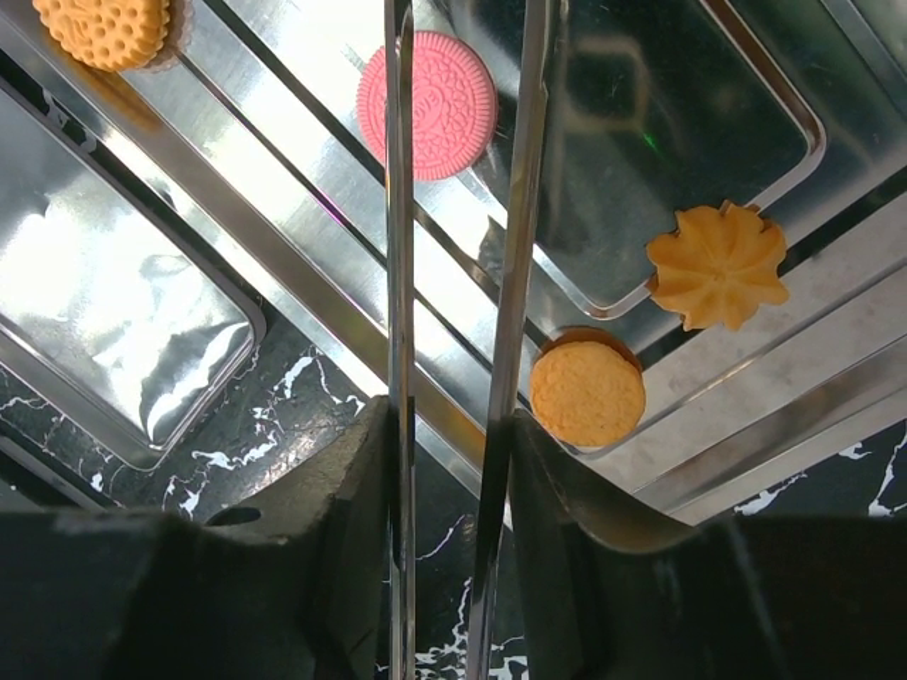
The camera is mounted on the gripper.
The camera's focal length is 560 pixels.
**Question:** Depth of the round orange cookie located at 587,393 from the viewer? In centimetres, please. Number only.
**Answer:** 20

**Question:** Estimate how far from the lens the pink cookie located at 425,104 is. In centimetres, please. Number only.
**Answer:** 17

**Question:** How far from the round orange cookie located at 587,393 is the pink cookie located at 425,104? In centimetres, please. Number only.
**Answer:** 11

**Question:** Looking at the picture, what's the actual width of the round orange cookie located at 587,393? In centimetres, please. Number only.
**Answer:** 4

